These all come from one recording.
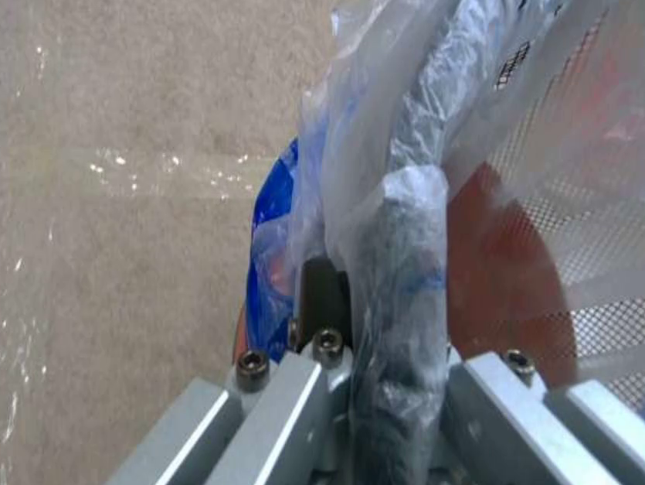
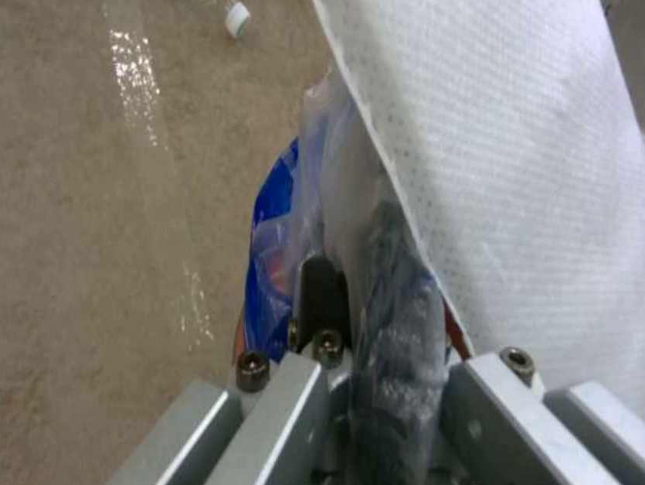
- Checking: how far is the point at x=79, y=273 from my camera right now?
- Judging by eye, the point at x=79, y=273 is 37.1cm from the camera.
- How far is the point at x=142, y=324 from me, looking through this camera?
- The point at x=142, y=324 appears at a camera distance of 38.2cm.
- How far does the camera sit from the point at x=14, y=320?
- The point at x=14, y=320 appears at a camera distance of 34.1cm.
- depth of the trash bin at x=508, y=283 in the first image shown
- The trash bin at x=508, y=283 in the first image shown has a depth from the camera of 22.2cm.
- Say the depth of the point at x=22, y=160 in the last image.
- Relative to the camera, the point at x=22, y=160 in the last image sits at a depth of 37.8cm.
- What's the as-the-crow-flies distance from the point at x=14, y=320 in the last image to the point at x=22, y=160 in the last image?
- A string stretched from the point at x=14, y=320 in the last image to the point at x=22, y=160 in the last image would measure 12.2cm.
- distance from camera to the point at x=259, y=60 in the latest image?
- Measured from the camera, the point at x=259, y=60 in the latest image is 52.9cm away.
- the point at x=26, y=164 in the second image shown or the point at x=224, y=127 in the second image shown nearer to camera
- Of the point at x=224, y=127 in the second image shown and the point at x=26, y=164 in the second image shown, the one nearer the lens is the point at x=26, y=164 in the second image shown.
